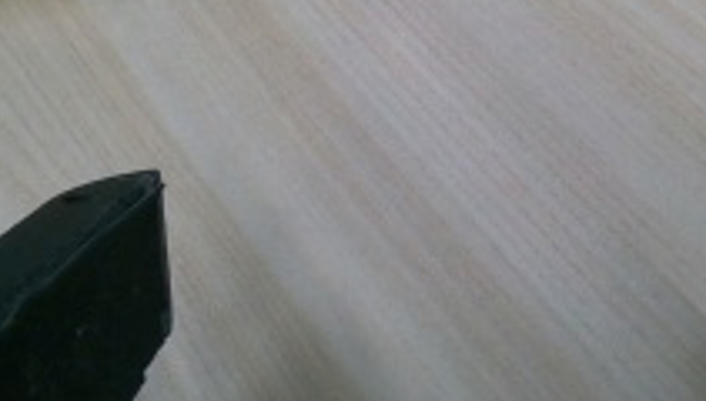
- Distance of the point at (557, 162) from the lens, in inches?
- Around 5.0 in
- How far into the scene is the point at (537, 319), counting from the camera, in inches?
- Around 4.6 in
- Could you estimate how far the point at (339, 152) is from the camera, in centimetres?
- Around 13.4 cm
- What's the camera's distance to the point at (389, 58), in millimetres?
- Around 141 mm
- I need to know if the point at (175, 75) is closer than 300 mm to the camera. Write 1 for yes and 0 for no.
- 1
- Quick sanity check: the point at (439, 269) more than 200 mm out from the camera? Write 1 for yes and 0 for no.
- 0
